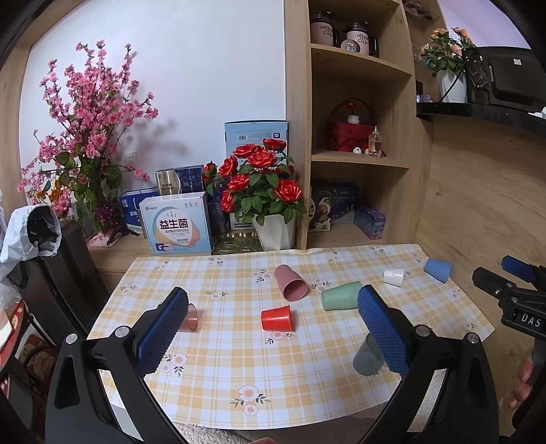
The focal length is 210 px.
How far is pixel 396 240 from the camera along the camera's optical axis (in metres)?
0.801

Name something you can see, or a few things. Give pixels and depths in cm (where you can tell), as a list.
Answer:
- dark chair (65,279)
- red cup (277,318): 43.9 cm

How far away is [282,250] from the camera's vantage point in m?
0.777

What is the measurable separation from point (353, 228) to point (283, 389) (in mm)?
848

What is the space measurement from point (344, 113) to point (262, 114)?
1.261 feet

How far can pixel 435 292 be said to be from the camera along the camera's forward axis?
1.718 feet

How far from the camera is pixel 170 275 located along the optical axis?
646 mm

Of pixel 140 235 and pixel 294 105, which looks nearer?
pixel 294 105

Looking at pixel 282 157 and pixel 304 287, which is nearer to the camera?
pixel 304 287

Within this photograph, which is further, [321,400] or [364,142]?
[364,142]

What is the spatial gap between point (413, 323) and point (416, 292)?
145 millimetres

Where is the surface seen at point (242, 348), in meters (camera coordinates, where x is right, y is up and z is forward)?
(-0.067, -0.276, 0.416)

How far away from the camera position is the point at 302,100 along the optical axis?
1.904 feet

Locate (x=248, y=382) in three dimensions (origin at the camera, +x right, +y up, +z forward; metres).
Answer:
(-0.046, -0.313, 0.338)

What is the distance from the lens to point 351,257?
746 mm

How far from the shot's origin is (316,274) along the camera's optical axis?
0.660m

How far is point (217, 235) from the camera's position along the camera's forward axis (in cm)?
95.7

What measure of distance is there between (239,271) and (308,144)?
0.462 metres
